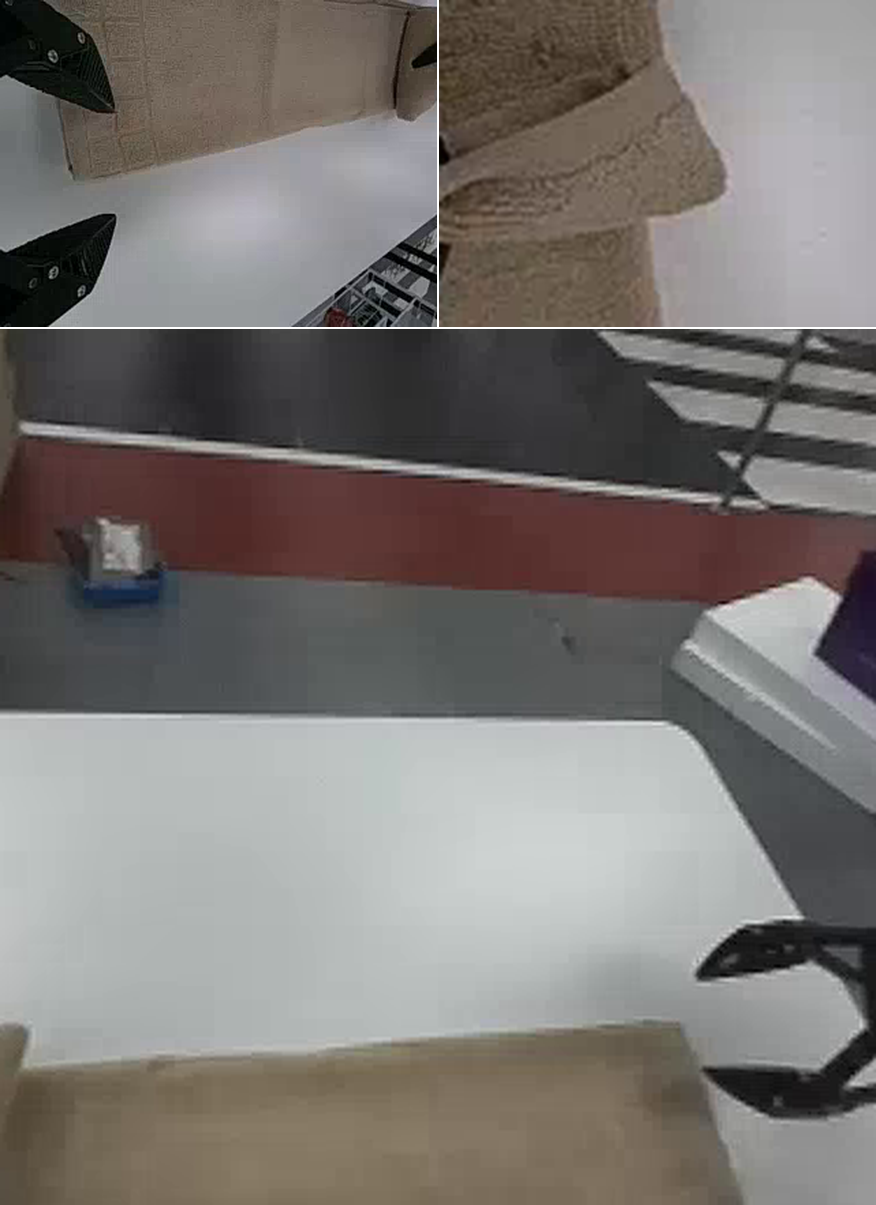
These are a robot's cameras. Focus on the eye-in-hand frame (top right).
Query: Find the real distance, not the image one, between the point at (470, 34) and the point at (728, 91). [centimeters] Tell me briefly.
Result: That's roughly 10.2 cm.
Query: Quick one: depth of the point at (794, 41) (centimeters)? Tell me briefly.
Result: Its depth is about 28.8 cm.
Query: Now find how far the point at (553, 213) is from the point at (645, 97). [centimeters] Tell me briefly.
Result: About 4.0 cm, straight-line.
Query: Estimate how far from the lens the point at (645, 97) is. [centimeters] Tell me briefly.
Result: The point at (645, 97) sits about 19.9 cm away.
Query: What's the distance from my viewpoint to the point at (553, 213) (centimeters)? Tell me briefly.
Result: 19.3 cm.
